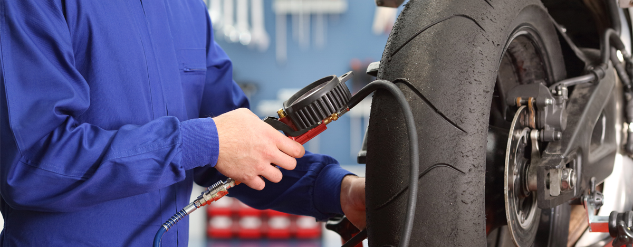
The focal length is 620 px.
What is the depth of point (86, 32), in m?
0.88
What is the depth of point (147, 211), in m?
0.94
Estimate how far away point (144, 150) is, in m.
0.81
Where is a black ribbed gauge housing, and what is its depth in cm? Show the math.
Position in the image: (317, 101)
Opposite edges: (290, 117), (352, 75)
Apparent size = √((352 − 290)² + (117 − 75)²) = 75 px
Actual size ≈ 9.7 cm
Depth = focal length × actual size / apparent size = 620 × 9.7 / 75 = 80.2 cm
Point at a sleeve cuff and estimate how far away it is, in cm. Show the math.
Position in the image: (329, 189)
Opposite edges: (325, 212), (333, 164)
Apparent size = √((333 − 325)² + (212 − 164)²) = 49 px
Actual size ≈ 8.3 cm
Depth = focal length × actual size / apparent size = 620 × 8.3 / 49 = 105.0 cm
